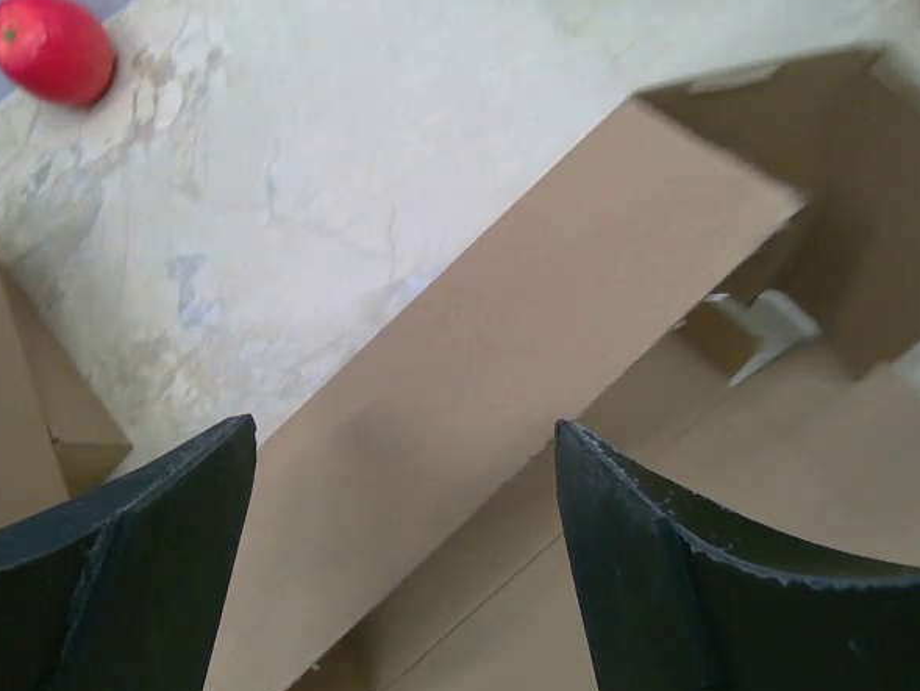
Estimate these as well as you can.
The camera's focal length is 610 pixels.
With the camera held level facing south, which way from centre lies the red ball, west or east? East
In the camera's view, which direction should the gripper travel to reach the red ball, left or right? Left
